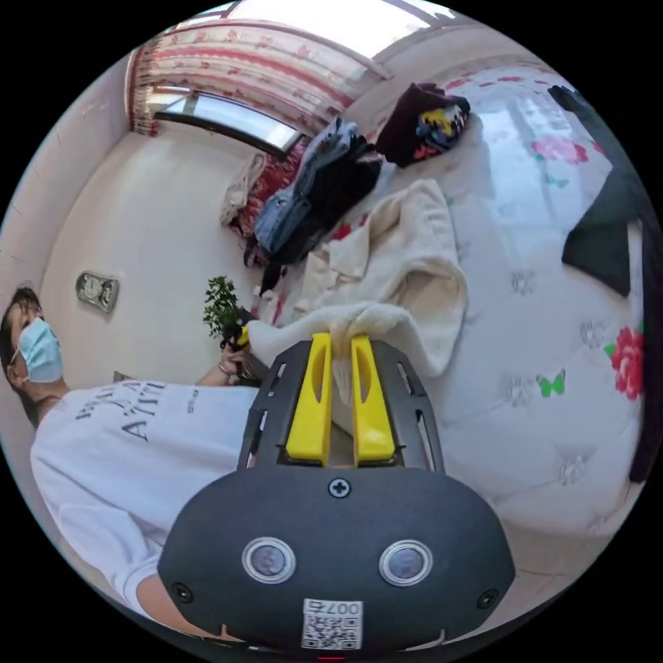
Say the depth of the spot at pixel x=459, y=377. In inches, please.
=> 8.3
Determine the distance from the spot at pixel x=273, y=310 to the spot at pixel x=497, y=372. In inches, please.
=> 40.3
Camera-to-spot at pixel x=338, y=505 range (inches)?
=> 1.6
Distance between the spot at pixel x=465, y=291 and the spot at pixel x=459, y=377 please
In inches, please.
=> 4.7
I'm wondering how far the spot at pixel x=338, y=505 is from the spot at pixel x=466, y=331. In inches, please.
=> 10.3
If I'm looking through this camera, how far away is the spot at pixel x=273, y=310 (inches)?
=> 41.1
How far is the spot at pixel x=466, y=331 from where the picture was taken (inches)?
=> 8.7
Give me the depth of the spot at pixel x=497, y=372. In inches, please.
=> 6.8
